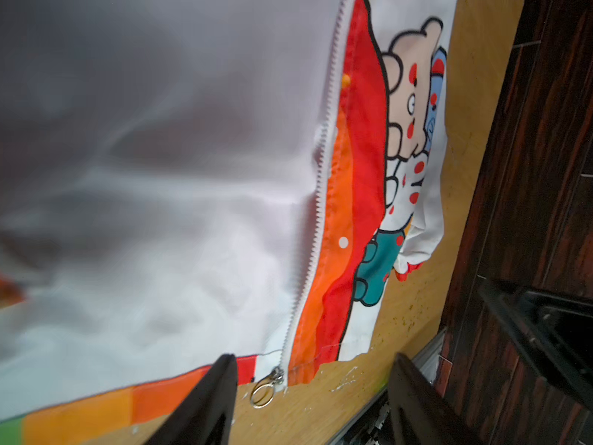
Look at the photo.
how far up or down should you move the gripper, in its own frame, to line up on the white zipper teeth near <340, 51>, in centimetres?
up by 10.9 centimetres

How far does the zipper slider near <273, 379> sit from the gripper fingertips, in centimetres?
approx. 14.2 centimetres

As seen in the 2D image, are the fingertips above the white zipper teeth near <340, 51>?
no

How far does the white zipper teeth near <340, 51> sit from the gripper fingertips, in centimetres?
approx. 16.5 centimetres

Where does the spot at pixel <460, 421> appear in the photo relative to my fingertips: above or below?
below

